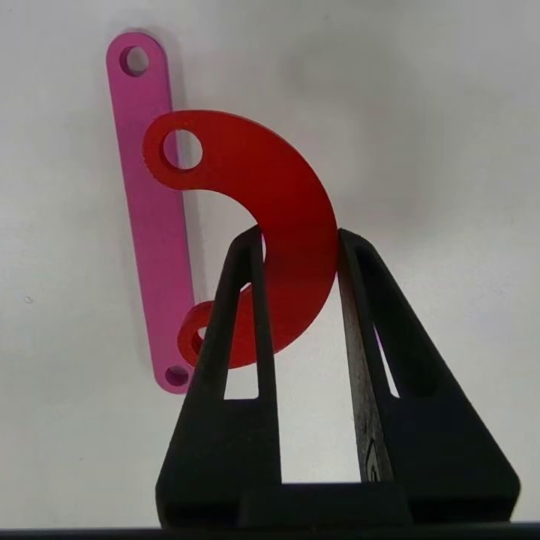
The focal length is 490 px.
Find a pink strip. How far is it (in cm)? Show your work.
Position in the image: (152, 195)
Endpoints: (132, 31), (181, 393)
Span in the image = √((181 - 132)² + (393 - 31)²) = 365 px
Real span ≈ 12.9 cm
Depth = focal length × real span / span in the image = 490 × 12.9 / 365 = 17.3 cm
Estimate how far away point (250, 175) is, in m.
0.117
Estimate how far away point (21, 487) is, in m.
0.215
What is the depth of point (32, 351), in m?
0.192
